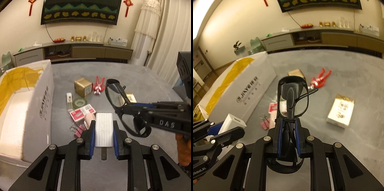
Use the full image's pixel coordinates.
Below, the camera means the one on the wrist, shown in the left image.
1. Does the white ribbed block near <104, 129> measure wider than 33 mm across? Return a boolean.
False
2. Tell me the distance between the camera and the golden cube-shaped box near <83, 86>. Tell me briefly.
About 289 mm.
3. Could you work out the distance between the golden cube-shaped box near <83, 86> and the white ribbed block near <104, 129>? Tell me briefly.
Around 217 mm, point to point.
